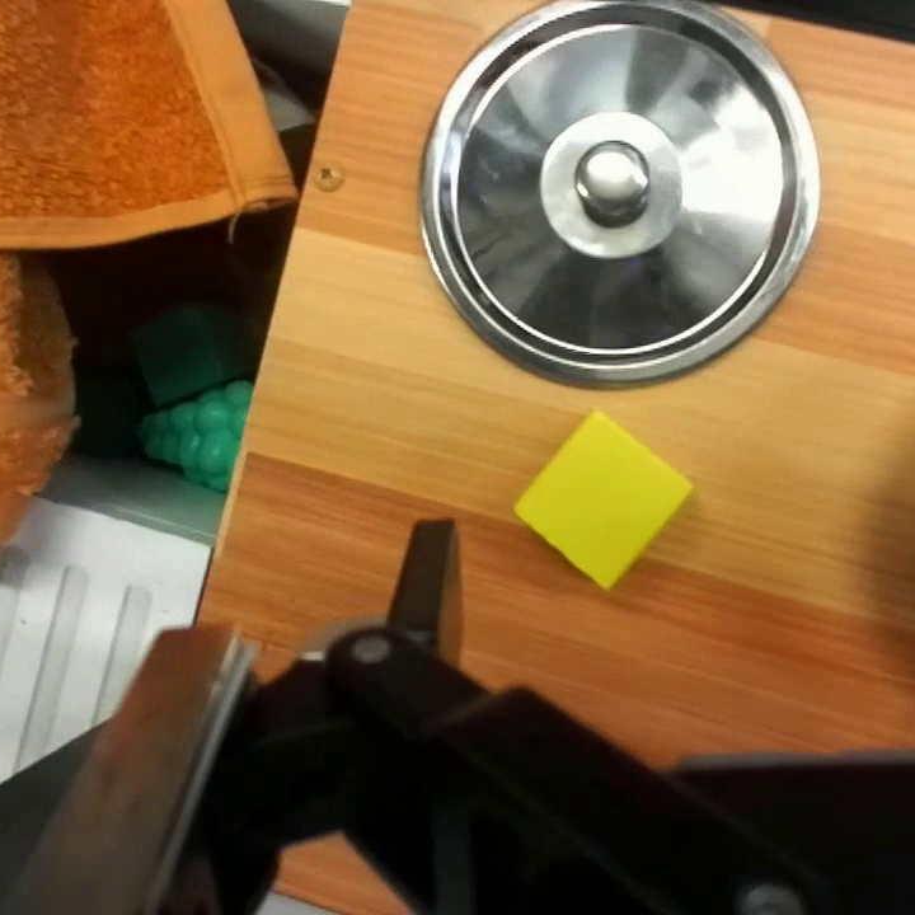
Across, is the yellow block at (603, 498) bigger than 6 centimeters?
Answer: No.
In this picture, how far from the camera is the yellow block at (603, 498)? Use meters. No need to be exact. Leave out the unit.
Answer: 0.24
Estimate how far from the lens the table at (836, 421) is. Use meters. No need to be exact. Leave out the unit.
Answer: 0.25
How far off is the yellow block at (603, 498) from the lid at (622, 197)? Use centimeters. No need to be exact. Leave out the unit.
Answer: 8
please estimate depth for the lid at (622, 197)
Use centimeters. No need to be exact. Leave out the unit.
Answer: 25
